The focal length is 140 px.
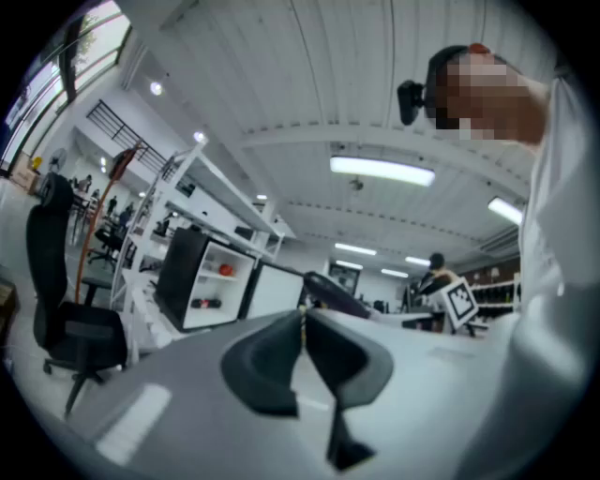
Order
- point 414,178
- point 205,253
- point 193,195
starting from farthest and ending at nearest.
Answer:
point 193,195 > point 414,178 > point 205,253

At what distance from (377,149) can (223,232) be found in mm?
2068

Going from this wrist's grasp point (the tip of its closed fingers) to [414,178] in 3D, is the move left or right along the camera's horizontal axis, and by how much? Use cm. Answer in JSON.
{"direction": "right", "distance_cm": 123.6}

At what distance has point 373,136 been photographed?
47.03 inches

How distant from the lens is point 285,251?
19.178 feet

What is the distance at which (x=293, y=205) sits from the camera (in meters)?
3.375

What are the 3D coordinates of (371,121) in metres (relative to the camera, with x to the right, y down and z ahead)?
(0.744, -1.259, 1.145)

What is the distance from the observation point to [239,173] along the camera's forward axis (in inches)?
210.44

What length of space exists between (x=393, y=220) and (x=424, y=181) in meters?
1.625

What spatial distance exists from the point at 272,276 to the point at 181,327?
0.598m

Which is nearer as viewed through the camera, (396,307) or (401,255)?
(401,255)

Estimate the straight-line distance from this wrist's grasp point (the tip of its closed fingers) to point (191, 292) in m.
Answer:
0.647

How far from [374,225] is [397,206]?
84.0 cm

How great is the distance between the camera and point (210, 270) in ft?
2.616

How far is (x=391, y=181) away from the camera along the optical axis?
1.832 metres

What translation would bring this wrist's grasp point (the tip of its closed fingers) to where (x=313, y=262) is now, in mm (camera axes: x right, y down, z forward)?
(471, 832, 5439)

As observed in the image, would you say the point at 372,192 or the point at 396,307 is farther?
the point at 396,307

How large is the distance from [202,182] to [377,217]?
10.236 ft

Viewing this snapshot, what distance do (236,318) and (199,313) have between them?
237mm

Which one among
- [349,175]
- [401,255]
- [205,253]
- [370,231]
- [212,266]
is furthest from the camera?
[401,255]

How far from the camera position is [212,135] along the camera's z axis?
3.543m

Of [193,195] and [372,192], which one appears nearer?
[372,192]

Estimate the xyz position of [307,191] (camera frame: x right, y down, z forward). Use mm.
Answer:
(112, -985, 2795)

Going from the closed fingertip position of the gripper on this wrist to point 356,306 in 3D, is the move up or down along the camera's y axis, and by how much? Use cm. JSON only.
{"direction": "down", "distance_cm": 5.4}

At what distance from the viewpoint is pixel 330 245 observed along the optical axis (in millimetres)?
5267

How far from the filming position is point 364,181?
2.049 meters

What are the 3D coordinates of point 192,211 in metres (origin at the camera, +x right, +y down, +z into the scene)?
(-0.891, -0.233, 0.979)
